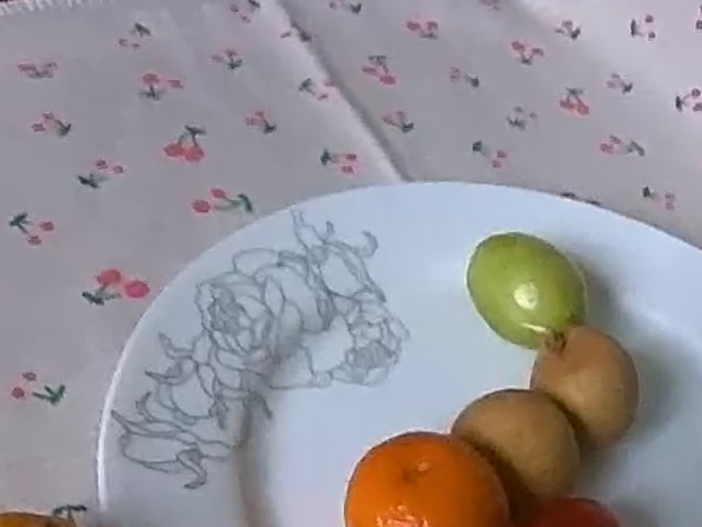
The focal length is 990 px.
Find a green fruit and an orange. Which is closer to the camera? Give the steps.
Green fruit: at (526, 290), depth ~ 24.8 cm
Orange: at (424, 498), depth ~ 19.2 cm
Depths: 19.2 < 24.8
Closer: orange
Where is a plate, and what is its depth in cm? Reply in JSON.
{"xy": [328, 331], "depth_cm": 25.1}
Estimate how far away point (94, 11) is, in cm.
33.4
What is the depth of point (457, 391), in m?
0.25
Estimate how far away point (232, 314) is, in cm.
23.9
